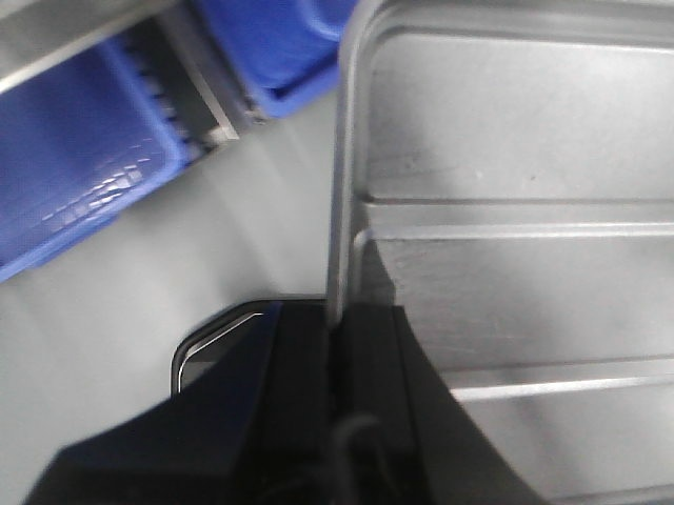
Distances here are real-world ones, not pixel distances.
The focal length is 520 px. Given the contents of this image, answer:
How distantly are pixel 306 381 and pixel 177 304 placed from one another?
0.907m

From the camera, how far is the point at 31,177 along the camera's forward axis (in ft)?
2.460

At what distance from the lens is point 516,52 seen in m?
0.140

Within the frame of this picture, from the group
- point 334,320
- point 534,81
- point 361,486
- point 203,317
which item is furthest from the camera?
point 203,317

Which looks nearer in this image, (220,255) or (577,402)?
(577,402)

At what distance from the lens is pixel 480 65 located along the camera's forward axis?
13.7cm

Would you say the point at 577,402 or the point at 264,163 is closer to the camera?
the point at 577,402

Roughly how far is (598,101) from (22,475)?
1.092 metres

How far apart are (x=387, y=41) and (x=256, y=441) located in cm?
10.4

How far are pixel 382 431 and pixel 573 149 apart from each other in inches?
3.97

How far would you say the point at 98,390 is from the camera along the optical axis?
0.954 m

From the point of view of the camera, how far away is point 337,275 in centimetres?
12.4

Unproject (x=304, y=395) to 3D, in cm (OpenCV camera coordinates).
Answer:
(-0.3, 2.7, 8.6)

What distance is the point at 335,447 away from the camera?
77 millimetres

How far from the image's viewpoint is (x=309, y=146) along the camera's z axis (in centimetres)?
102.1

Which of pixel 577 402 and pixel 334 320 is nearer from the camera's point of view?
pixel 334 320

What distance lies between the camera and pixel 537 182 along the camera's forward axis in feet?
0.459

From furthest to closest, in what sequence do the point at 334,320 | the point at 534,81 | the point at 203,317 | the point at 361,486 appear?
1. the point at 203,317
2. the point at 534,81
3. the point at 334,320
4. the point at 361,486

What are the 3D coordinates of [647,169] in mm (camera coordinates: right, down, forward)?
(92, -17, 150)

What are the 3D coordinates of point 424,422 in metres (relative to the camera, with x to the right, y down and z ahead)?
(0.015, 0.029, 0.078)

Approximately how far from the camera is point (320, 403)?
84 millimetres

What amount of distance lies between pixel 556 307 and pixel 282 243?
0.866 m

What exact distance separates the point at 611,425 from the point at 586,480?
0.018m
